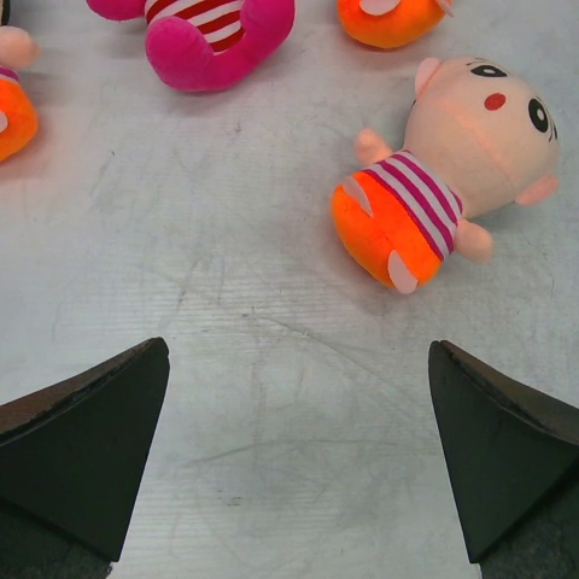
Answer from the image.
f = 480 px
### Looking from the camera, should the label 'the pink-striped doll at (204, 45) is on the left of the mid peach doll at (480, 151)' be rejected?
no

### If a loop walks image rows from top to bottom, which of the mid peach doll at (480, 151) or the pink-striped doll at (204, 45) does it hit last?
the mid peach doll

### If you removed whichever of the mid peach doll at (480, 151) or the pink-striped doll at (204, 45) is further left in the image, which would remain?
the mid peach doll

